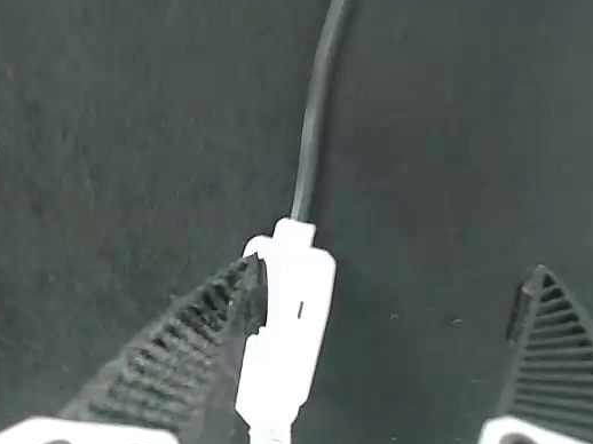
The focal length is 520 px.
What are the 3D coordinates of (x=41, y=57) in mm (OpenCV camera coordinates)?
(-76, -49, 155)

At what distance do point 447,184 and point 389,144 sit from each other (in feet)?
0.084

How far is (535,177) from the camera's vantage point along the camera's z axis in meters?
0.188

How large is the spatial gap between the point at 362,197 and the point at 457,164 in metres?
0.037

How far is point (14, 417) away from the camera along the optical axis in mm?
163

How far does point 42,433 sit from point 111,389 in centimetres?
1.3

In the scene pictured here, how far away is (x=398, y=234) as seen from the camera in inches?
7.14

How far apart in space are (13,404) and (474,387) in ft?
0.505

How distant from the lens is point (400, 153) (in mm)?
179

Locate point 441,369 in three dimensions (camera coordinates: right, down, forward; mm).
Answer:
(52, 53, 189)

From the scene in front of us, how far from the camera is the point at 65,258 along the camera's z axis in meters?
0.162

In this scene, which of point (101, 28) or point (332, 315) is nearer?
point (101, 28)

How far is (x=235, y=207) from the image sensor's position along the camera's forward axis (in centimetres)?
17.1

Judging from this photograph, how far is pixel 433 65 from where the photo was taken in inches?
6.99

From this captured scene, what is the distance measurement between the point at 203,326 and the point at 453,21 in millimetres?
137

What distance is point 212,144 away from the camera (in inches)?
6.60

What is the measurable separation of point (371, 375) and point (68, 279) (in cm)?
10.5

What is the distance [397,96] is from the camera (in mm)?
176

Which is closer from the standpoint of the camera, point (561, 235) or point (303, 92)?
point (303, 92)

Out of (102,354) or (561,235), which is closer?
(102,354)

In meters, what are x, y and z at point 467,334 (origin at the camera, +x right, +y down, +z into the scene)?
(0.062, 0.041, 0.189)
